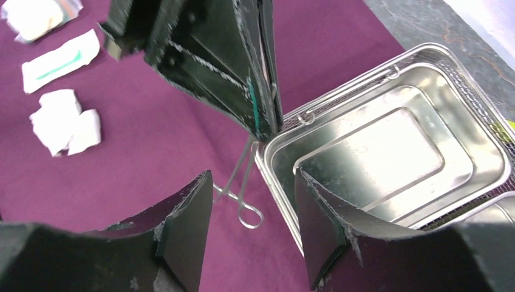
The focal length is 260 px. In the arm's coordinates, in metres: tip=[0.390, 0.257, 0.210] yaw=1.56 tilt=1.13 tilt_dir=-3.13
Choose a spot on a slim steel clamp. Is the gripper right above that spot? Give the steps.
Slim steel clamp: at (243, 188)
Where the gripper would land: (264, 195)
Error right in the picture: about -0.026 m
Error up in the picture: about 0.009 m
Picture right, in the arm's axes = (cos(yaw), sin(yaw)) = (cos(1.56), sin(1.56)) = (0.011, 1.000)
Picture up, in the arm's axes = (-sin(yaw), cos(yaw)) = (-1.000, 0.011)
Move = error right * picture right + error up * picture up = -0.026 * (0.011, 1.000) + 0.009 * (-1.000, 0.011) = (-0.009, -0.026) m
New position = tip + move = (0.390, 0.257) + (-0.009, -0.026) = (0.381, 0.231) m
Length of the move = sqrt((-0.009)^2 + (-0.026)^2) = 0.028 m
Lined up (within 0.02 m)? 0.028 >= 0.02, so no
